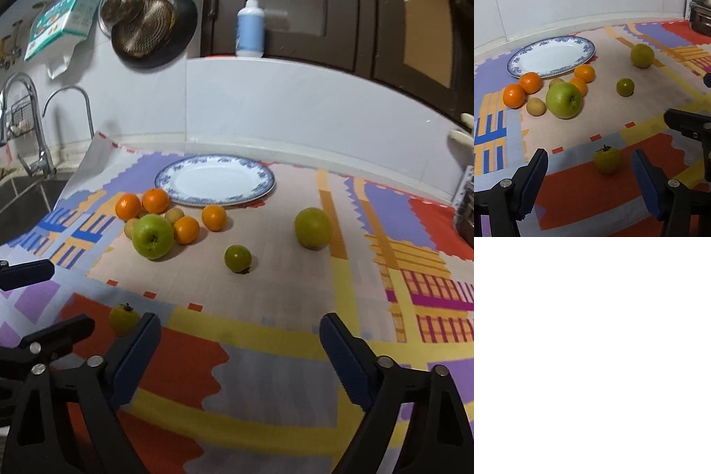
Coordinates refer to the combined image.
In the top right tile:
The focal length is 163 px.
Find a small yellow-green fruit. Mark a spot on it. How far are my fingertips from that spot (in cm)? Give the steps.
Where the fingertips would meet: pixel (589, 152), depth ~ 13.1 cm
Small yellow-green fruit: pixel (607, 159), depth ~ 15.6 cm
Ahead = object depth - fingertip depth = 15.6 - 13.1 = 2.5 cm
Right of the fingertips ~ 1.8 cm
Down from the fingertips ~ 1.5 cm
Straight-line distance = sqrt(ahead**2 + right**2 + down**2) = sqrt(2.5**2 + 1.8**2 + 1.5**2) = 3.4 cm
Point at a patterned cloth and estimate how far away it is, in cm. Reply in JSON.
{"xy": [580, 194], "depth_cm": 15.2}
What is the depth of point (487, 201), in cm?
6.2
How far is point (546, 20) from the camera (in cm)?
42.6
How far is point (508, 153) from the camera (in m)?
0.19
